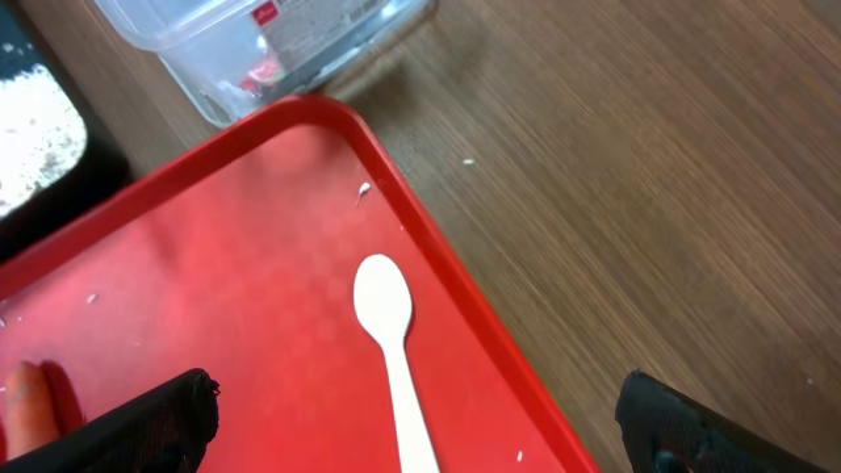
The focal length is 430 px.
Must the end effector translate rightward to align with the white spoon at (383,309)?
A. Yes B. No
B.
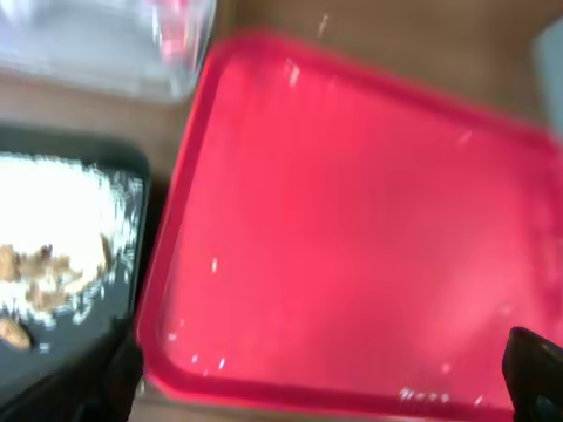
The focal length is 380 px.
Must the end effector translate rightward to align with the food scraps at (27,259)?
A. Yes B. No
B.
